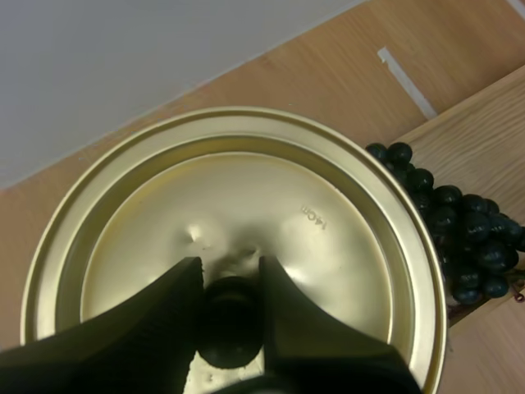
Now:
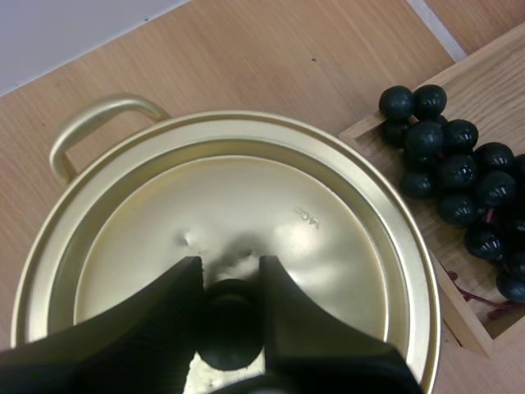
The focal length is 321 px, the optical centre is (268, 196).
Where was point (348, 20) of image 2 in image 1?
[345, 86]
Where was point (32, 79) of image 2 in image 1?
[112, 129]
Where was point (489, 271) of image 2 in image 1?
[447, 281]
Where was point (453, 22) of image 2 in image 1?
[427, 88]
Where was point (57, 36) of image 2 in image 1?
[130, 98]
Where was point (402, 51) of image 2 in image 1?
[386, 110]
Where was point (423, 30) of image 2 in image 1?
[403, 94]
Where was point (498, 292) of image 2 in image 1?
[454, 298]
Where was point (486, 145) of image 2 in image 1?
[440, 187]
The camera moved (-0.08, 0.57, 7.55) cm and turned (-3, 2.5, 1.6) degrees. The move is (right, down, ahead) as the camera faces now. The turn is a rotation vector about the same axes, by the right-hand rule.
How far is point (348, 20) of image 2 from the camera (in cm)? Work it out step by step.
In image 1: (345, 86)
Lens distortion: small
With the camera's turn undone = (345, 86) rotated by (3, -2.5, -1.6) degrees = (328, 66)
Parallax in y = 66 - 20 = 46 px
Pixels from centre = 66 - 196 = -130 px
Depth = (focal length · move down - pixels from centre · move ahead) / parallax = (321 · 0.57 - (-130) · 7.55) / 46 = (182.97 - (-981.5)) / 46 = 1164.47 / 46 = 25.3 cm
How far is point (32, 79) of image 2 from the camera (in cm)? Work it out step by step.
In image 1: (112, 129)
Lens distortion: small
With the camera's turn undone = (112, 129) rotated by (3, -2.5, -1.6) degrees = (90, 114)
Parallax in x = 90 - 32 = 58 px
Pixels from centre = 90 - 268 = -178 px
Depth = (focal length · move right - pixels from centre · move ahead) / parallax = (321 · (-0.08) - (-178) · 7.55) / 58 = (-25.68 - (-1343.9)) / 58 = 1318.22 / 58 = 22.7 cm
